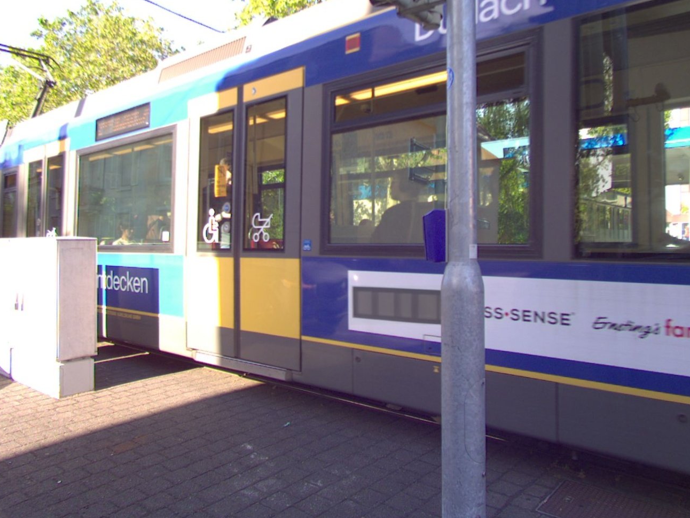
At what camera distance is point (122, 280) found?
5810 millimetres

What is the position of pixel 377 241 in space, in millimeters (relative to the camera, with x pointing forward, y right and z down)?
(3571, 216, -116)

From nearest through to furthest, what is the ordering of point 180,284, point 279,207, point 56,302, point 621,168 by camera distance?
point 621,168 < point 279,207 < point 56,302 < point 180,284

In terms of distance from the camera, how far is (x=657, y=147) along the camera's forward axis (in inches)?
102

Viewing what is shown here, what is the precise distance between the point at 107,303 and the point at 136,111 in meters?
2.07

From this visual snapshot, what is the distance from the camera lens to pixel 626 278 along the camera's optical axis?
107 inches

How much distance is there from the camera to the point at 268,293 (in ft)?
14.2

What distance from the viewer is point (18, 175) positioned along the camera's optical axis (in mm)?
7925

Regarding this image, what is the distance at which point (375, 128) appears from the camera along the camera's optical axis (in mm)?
6375

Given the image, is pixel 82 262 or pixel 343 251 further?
pixel 82 262

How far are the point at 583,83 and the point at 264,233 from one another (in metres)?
3.21

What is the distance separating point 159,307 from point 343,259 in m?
2.47

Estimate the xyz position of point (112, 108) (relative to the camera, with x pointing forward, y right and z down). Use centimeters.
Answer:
(605, -272, -172)

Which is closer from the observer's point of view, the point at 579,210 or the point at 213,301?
the point at 579,210

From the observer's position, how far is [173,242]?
5.29 metres

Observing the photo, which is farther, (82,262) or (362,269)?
(82,262)

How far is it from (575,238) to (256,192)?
2.54 m

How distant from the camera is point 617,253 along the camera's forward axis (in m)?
2.74

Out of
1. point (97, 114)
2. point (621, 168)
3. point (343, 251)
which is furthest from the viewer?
point (97, 114)

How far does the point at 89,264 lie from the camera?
4764 mm

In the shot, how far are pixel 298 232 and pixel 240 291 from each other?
0.71 metres

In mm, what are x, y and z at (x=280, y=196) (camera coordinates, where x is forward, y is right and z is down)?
(4239, -526, -487)

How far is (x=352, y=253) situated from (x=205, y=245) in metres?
1.68
